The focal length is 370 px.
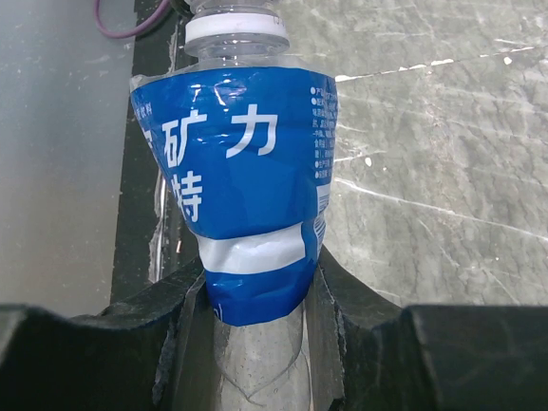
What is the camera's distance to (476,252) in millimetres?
278

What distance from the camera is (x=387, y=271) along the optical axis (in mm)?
295

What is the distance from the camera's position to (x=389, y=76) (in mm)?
332

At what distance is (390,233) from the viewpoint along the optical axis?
0.985 feet

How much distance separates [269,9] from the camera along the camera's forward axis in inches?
4.13

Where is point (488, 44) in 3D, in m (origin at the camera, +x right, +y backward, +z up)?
(0.185, -0.312, 0.139)

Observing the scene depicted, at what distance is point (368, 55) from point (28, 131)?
406 millimetres

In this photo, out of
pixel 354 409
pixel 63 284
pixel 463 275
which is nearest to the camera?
pixel 354 409

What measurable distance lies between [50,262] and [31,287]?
33 millimetres

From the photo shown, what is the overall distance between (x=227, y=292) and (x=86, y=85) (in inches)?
17.37

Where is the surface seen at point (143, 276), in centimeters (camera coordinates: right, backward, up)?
(-12.3, -35.6, -6.7)

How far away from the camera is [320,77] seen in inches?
3.94

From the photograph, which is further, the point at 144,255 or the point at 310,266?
the point at 144,255

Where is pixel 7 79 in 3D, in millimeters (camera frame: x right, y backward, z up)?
(-353, -492, 167)

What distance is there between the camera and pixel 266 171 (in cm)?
8.9

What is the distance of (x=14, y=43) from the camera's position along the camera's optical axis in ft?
1.660

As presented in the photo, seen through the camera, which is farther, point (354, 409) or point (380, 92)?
point (380, 92)

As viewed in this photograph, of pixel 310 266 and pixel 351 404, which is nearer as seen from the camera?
pixel 351 404

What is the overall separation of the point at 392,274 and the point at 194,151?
24.3cm

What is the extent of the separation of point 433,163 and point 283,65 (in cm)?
24.1

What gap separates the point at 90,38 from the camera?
0.461m

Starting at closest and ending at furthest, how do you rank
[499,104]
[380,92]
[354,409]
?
[354,409] → [499,104] → [380,92]

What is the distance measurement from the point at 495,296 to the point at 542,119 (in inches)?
5.69
